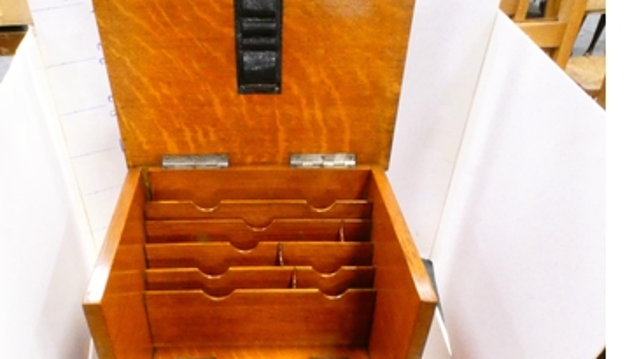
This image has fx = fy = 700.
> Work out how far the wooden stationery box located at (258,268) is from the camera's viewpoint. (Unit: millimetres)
710 millimetres
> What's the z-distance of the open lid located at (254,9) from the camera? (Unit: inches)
26.3 inches
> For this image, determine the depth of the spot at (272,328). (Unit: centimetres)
75.4 centimetres
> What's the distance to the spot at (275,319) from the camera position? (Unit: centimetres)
74.4 centimetres
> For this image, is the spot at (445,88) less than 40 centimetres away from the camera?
No
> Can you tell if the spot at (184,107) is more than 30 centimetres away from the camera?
Yes
